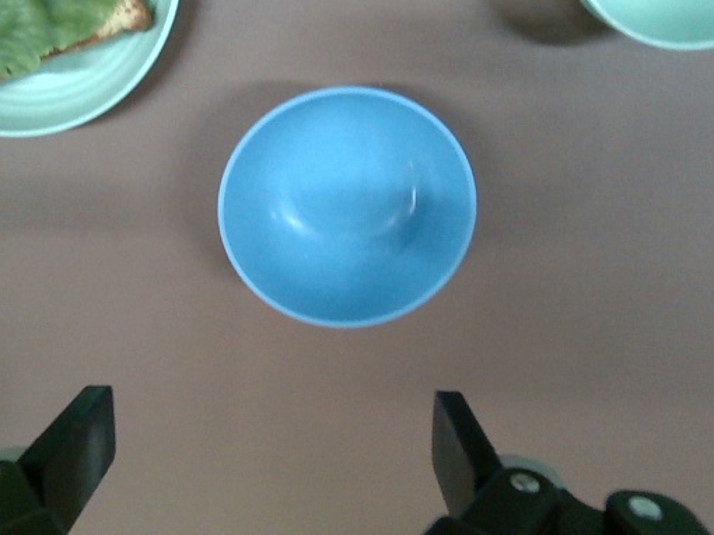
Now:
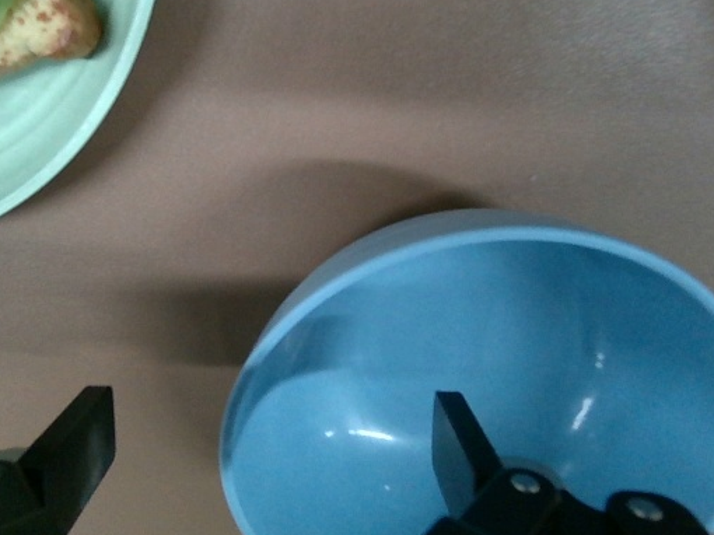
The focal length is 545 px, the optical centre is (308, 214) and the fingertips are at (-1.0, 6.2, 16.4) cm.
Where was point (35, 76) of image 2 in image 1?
[118, 42]
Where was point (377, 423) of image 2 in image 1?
[297, 217]
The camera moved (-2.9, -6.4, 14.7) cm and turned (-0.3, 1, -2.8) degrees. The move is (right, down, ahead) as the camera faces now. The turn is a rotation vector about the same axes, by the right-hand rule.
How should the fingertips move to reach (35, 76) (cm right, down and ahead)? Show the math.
In image 1: (118, 42)
Lens distortion: small
Without the rotation = (118, 42) rotated by (0.3, -1, 2.8) degrees = (116, 28)
Shift in x = 116 − 35 = 81 px
Pixels from centre = 116 − 308 = -192 px
Depth = (focal length × move right − pixels from centre × move ahead) ÷ shift = (545 × (-2.9) − (-192) × 14.7) ÷ 81 = (-1580.5 − (-2822.4)) ÷ 81 = 1241.9 ÷ 81 = 15.3 cm
Right of the camera = (x − centre x) × depth ÷ focal length = (35 − 308) × 15.3 ÷ 545 = -7.7 cm
Down from the camera = (y − centre y) × depth ÷ focal length = (76 − 214) × 15.3 ÷ 545 = -3.9 cm
From the fingertips = (right, down, depth) − fingertips = (-7.7, -3.9, 15.3) − (-1.0, 6.2, 16.4) = (-6.7, -10.1, -1.1) cm
If I closed now, would that point be between the fingertips? no
